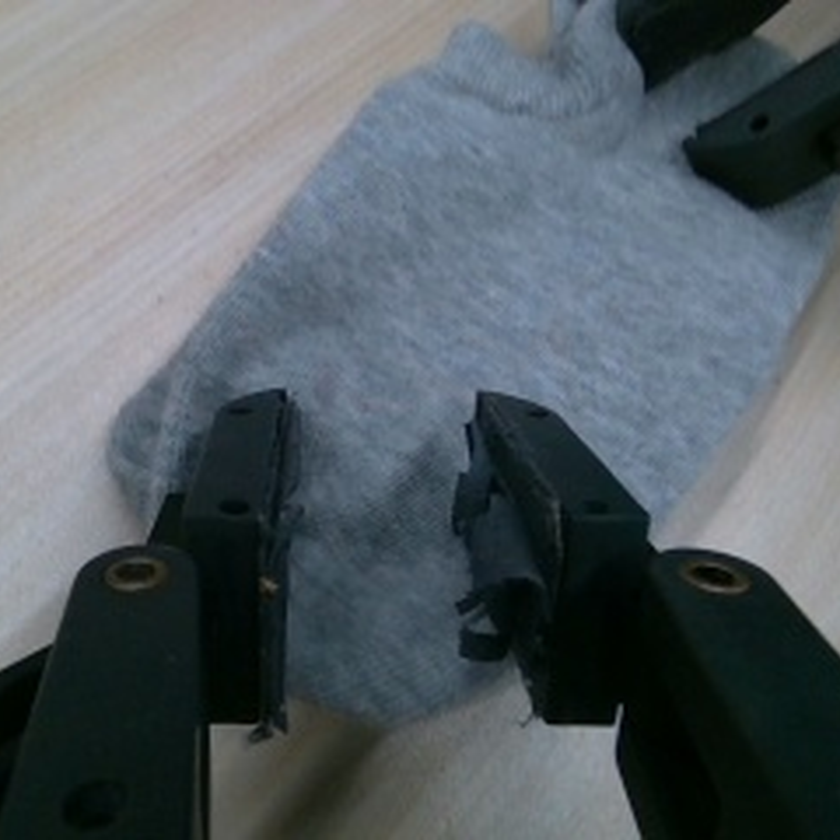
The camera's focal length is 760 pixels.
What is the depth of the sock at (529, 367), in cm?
12.7
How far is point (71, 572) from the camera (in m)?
0.113
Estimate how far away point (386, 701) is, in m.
0.100
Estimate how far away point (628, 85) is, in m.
0.156
